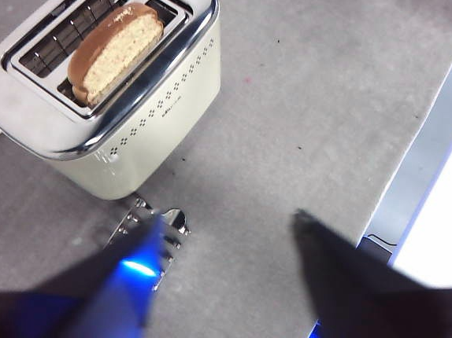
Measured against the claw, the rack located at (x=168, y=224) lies left.
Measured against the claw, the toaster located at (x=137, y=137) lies left.
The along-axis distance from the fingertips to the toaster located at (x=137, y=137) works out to 0.24 m.
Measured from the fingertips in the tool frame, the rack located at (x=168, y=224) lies 0.08 m to the left, 0.18 m down and 0.29 m forward.
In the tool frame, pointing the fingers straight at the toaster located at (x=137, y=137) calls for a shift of 0.10 m to the left and 0.05 m down.
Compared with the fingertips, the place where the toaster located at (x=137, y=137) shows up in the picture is higher.
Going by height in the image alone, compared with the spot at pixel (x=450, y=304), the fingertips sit higher.
